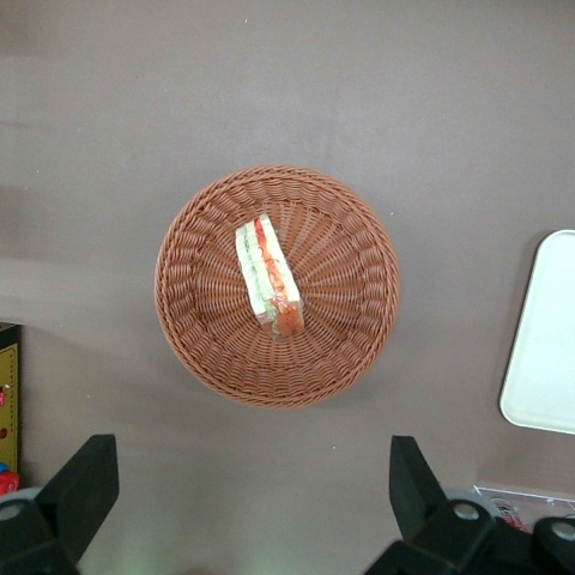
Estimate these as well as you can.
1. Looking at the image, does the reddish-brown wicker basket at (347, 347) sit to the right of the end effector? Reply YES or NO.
YES
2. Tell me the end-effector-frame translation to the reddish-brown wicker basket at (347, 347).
right 8.6 centimeters, down 8.7 centimeters and forward 41.8 centimeters
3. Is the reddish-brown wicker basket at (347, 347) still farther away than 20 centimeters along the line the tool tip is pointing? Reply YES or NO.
YES
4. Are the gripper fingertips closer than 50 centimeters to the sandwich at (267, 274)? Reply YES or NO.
YES
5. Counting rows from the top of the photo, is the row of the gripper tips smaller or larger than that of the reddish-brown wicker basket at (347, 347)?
larger
